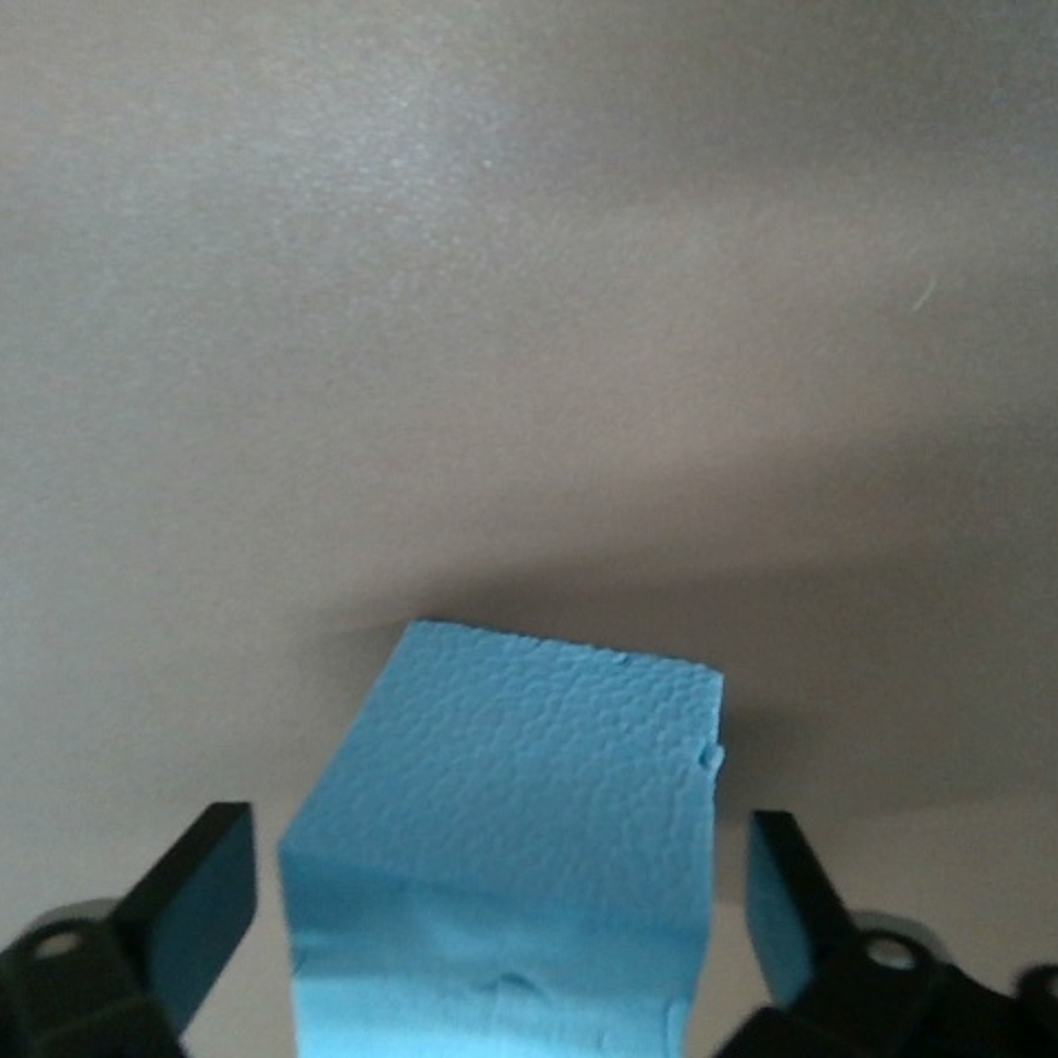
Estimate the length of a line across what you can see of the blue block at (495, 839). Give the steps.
True size ≈ 5.7 cm
Opposite edges: (285, 839), (710, 839)
Size in pixels = 710 - 285 = 425 px
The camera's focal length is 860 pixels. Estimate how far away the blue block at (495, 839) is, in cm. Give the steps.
Depth = focal length · true size / size in pixels = 860 · 5.7 / 425 = 11.5 cm
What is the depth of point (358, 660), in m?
0.164
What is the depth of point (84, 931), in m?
0.108
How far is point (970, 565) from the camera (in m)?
0.133
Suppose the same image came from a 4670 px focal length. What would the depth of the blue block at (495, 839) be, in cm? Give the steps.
Depth = focal length · true size / size in pixels = 4670 · 5.7 / 425 = 62.6 cm
